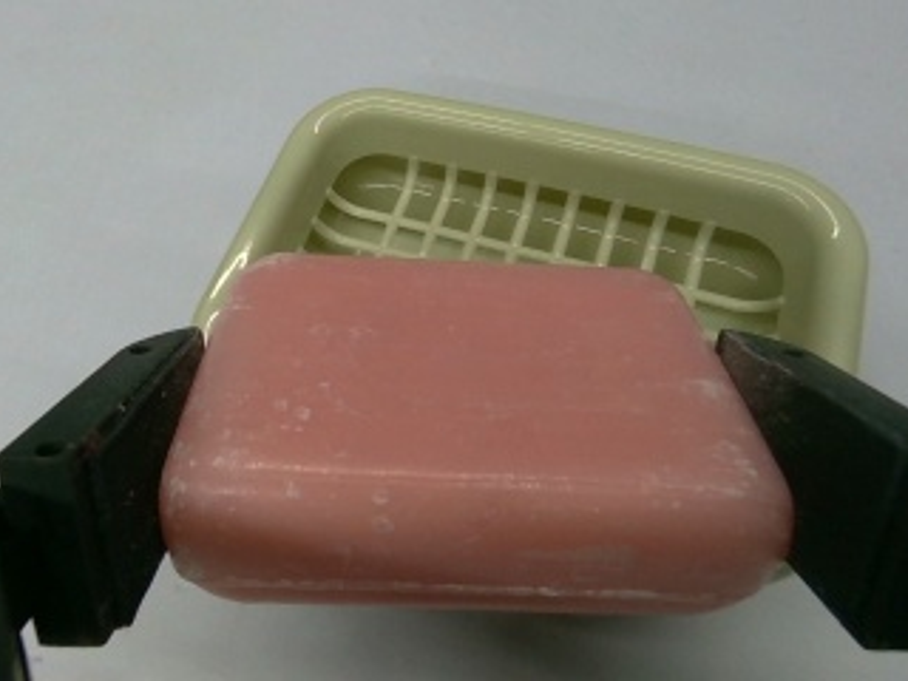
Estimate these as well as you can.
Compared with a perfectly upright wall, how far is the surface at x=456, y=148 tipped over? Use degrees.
approx. 24 degrees
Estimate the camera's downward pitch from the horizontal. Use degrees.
approx. 67 degrees
